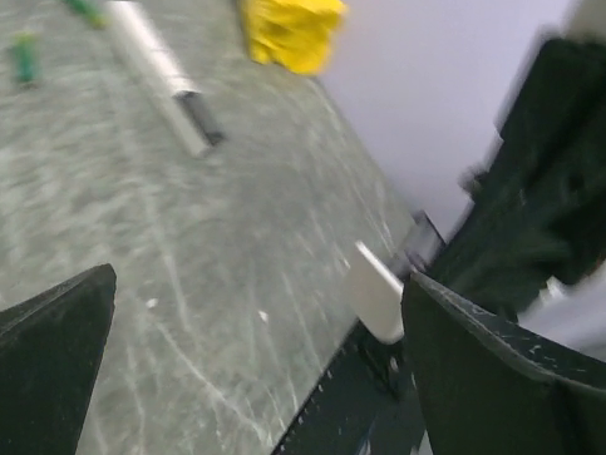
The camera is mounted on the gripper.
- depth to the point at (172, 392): 12.0 inches
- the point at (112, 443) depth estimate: 10.3 inches
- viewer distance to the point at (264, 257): 17.3 inches
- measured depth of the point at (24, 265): 10.6 inches
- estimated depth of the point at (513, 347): 3.5 inches
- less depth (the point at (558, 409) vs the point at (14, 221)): the point at (558, 409)
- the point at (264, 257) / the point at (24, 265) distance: 8.3 inches
